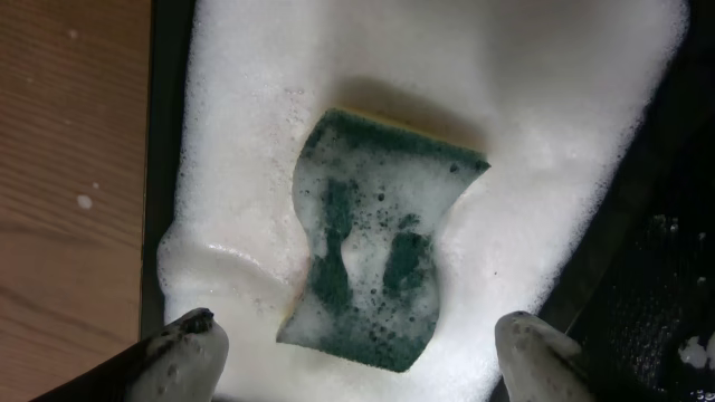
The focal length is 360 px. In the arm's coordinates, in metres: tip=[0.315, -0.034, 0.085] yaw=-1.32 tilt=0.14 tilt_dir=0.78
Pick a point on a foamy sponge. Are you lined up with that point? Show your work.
Foamy sponge: at (381, 178)
Spot straight below the gripper: (369, 234)
Offset right in the picture ≈ 0.004 m
Offset up in the picture ≈ 0.025 m
Picture right, in the arm's axes = (cos(yaw), sin(yaw)) = (cos(-1.32), sin(-1.32)) = (0.248, -0.969)
Picture up, in the arm's axes = (-sin(yaw), cos(yaw)) = (0.969, 0.248)
Move = offset right * picture right + offset up * picture up = 0.004 * (0.248, -0.969) + 0.025 * (0.969, 0.248) = (0.025, 0.002) m
New position = tip + move = (0.315, -0.034) + (0.025, 0.002) = (0.340, -0.032) m
Length of the move = sqrt(0.025^2 + 0.002^2) = 0.025 m
Lined up (within 0.02 m)? 0.025 >= 0.02, so no
